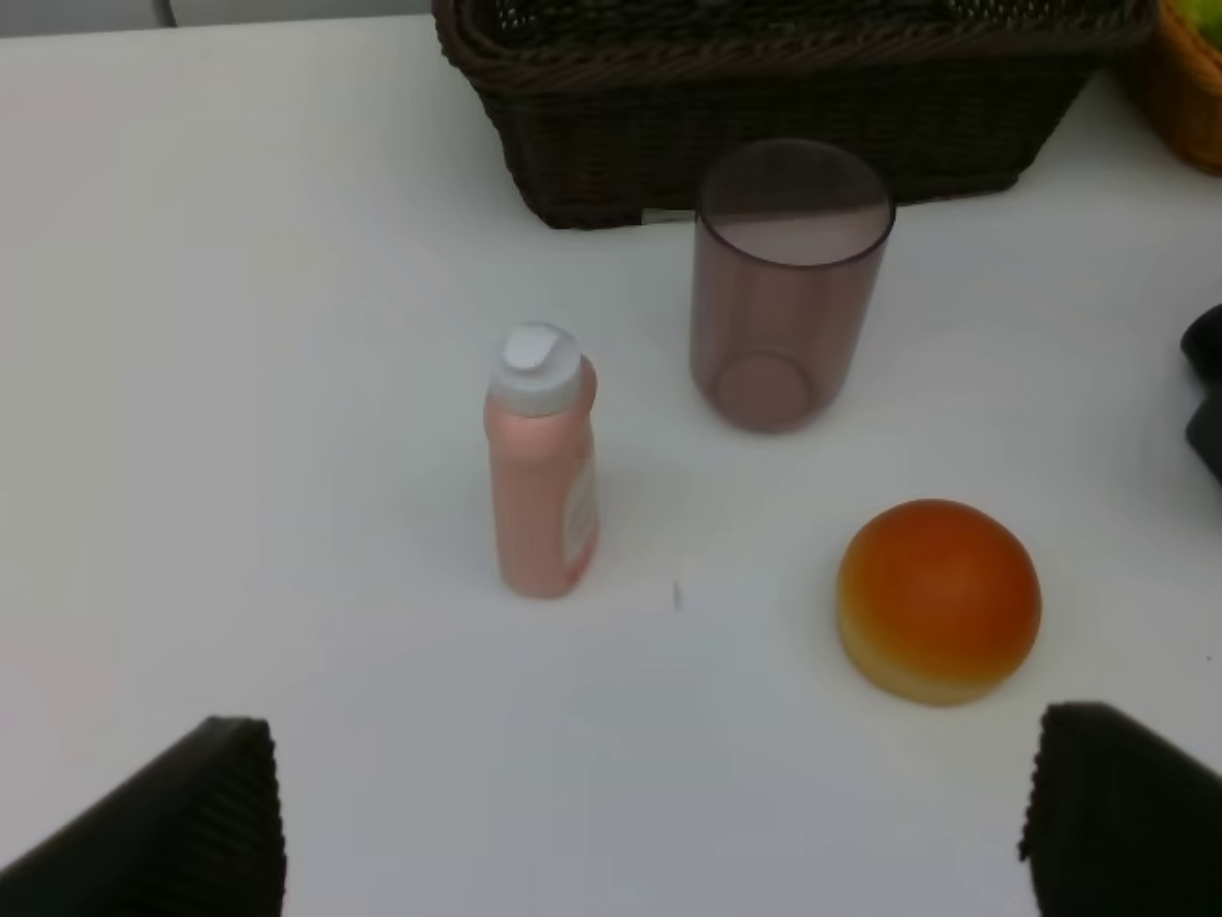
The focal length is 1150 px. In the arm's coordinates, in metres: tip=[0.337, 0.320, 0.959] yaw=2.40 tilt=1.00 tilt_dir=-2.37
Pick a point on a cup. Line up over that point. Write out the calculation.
Cup: at (787, 285)
Going straight down, the gripper lands: below the picture
Gap right in the picture: about 0.067 m
Gap up in the picture: about 0.221 m
Picture right, in the arm's axes = (cos(yaw), sin(yaw)) = (cos(2.40), sin(2.40)) = (-0.737, 0.675)
Picture up, in the arm's axes = (-sin(yaw), cos(yaw)) = (-0.675, -0.737)
Move = gap right * picture right + gap up * picture up = 0.067 * (-0.737, 0.675) + 0.221 * (-0.675, -0.737) = (-0.199, -0.118) m
Target = tip + move = (0.337, 0.320) + (-0.199, -0.118) = (0.138, 0.202) m
Length of the move = sqrt((-0.199)^2 + (-0.118)^2) = 0.231 m
Lined up to begin with (within 0.02 m)? 0.231 >= 0.02, so no
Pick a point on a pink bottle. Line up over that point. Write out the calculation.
Pink bottle: at (545, 465)
Going straight down, the gripper lands: below the picture
Gap right in the picture: about -0.011 m
Gap up in the picture: about 0.153 m
Picture right, in the arm's axes = (cos(yaw), sin(yaw)) = (cos(2.40), sin(2.40)) = (-0.737, 0.675)
Picture up, in the arm's axes = (-sin(yaw), cos(yaw)) = (-0.675, -0.737)
Move = gap right * picture right + gap up * picture up = -0.011 * (-0.737, 0.675) + 0.153 * (-0.675, -0.737) = (-0.095, -0.120) m
Target = tip + move = (0.337, 0.320) + (-0.095, -0.120) = (0.242, 0.200) m
Length of the move = sqrt((-0.095)^2 + (-0.120)^2) = 0.153 m
Lined up to begin with (within 0.02 m)? 0.153 >= 0.02, so no
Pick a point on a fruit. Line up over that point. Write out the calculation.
Fruit: at (940, 602)
Going straight down, the gripper lands: below the picture
Gap right in the picture: about 0.116 m
Gap up in the picture: about 0.127 m
Picture right, in the arm's axes = (cos(yaw), sin(yaw)) = (cos(2.40), sin(2.40)) = (-0.737, 0.675)
Picture up, in the arm's axes = (-sin(yaw), cos(yaw)) = (-0.675, -0.737)
Move = gap right * picture right + gap up * picture up = 0.116 * (-0.737, 0.675) + 0.127 * (-0.675, -0.737) = (-0.171, -0.015) m
Target = tip + move = (0.337, 0.320) + (-0.171, -0.015) = (0.166, 0.305) m
Length of the move = sqrt((-0.171)^2 + (-0.015)^2) = 0.172 m
Lined up to begin with (within 0.02 m)? 0.172 >= 0.02, so no
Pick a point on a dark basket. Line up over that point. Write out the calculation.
Dark basket: at (764, 94)
Going straight down, the gripper lands: below the picture
Gap right in the picture: about 0.072 m
Gap up in the picture: about 0.346 m
Picture right, in the arm's axes = (cos(yaw), sin(yaw)) = (cos(2.40), sin(2.40)) = (-0.737, 0.675)
Picture up, in the arm's axes = (-sin(yaw), cos(yaw)) = (-0.675, -0.737)
Move = gap right * picture right + gap up * picture up = 0.072 * (-0.737, 0.675) + 0.346 * (-0.675, -0.737) = (-0.287, -0.206) m
Target = tip + move = (0.337, 0.320) + (-0.287, -0.206) = (0.050, 0.114) m
Length of the move = sqrt((-0.287)^2 + (-0.206)^2) = 0.353 m
Lined up to begin with (within 0.02 m)? 0.353 >= 0.02, so no
